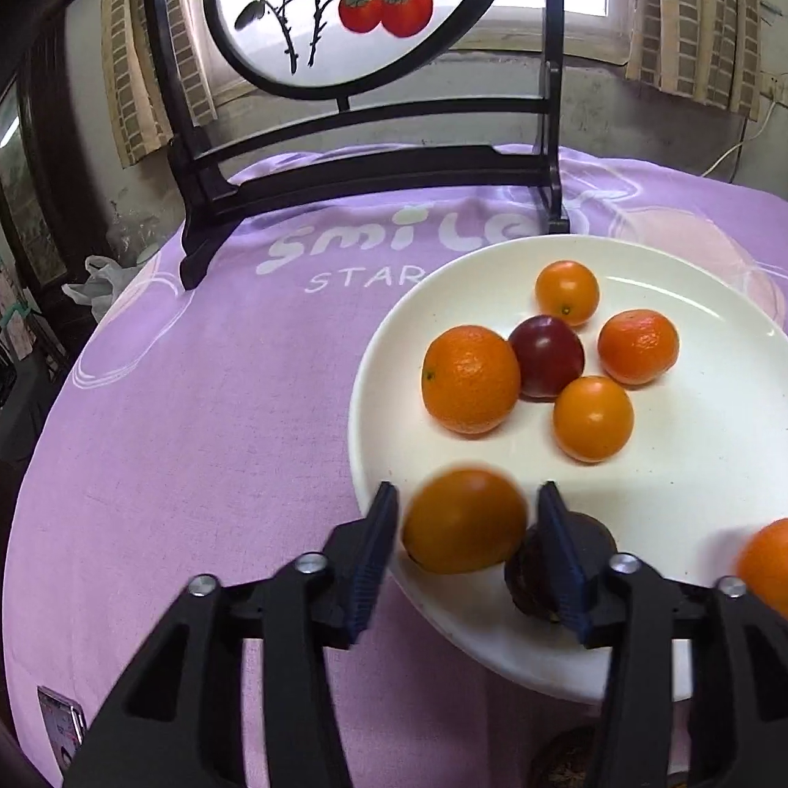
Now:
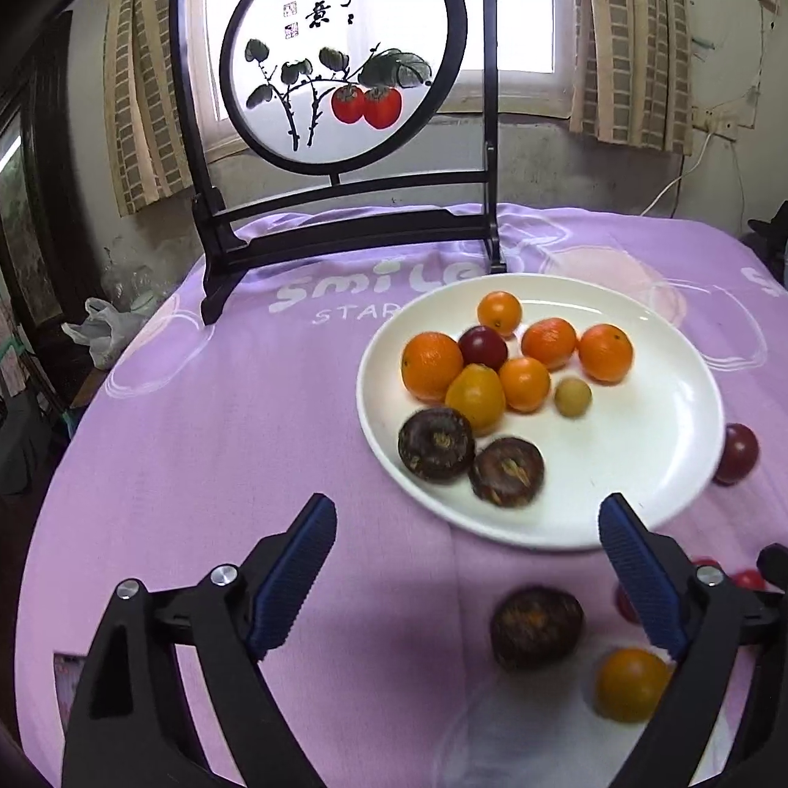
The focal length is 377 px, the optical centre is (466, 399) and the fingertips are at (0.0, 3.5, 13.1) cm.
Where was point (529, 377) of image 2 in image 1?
[602, 416]
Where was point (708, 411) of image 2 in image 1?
out of view
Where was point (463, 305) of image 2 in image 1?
[512, 275]
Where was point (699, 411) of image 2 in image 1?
out of view
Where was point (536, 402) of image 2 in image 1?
[611, 451]
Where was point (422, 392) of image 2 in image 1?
[452, 422]
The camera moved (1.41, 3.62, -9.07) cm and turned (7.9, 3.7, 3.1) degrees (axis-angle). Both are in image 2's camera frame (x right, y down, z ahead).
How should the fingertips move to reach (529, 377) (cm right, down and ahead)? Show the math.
In image 1: (602, 416)
Lens distortion: small
Corrected for the turn = (602, 416) rotated by (-7.9, -3.7, -3.1) degrees = (579, 461)
Shift in y = 461 - 377 = 84 px
Pixels from centre = 461 - 399 = 62 px
Depth = (focal length · move down - pixels from centre · move ahead) / shift = (377 · 3.62 - 62 · (-9.07)) / 84 = (1364.74 - (-562.34)) / 84 = 1927.08 / 84 = 22.9 cm
Right of the camera = (x - centre x) · depth / focal length = (529 - 466) · 22.9 / 377 = 3.8 cm
Down from the camera = (y - centre y) · depth / focal length = (377 - 399) · 22.9 / 377 = -1.3 cm
From the fingertips = (right, down, depth) - fingertips = (3.8, -1.3, 22.9) - (0.0, 3.5, 13.1) = (3.8, -4.8, 9.8) cm
Between the fingers? no
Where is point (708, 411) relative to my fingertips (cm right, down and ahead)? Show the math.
In image 1: out of view, so can't triangulate
Depth ≈ 22.3 cm
Right of the camera ≈ 16.9 cm
Down from the camera ≈ 0.8 cm
From the fingertips = (right, down, depth) - fingertips = (16.9, 0.8, 22.3) - (0.0, 3.5, 13.1) = (16.9, -2.7, 9.2) cm
Between the fingers? no
